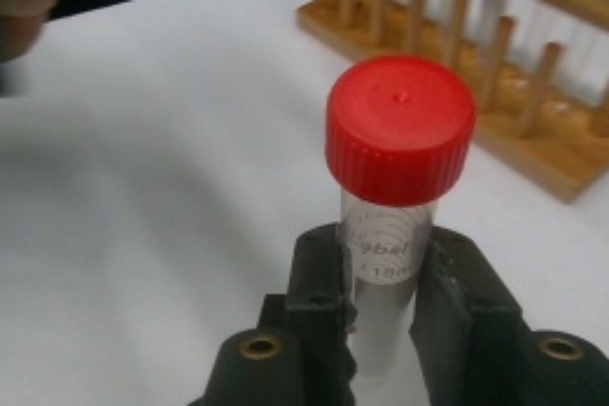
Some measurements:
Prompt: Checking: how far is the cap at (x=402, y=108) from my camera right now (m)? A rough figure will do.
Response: 0.06

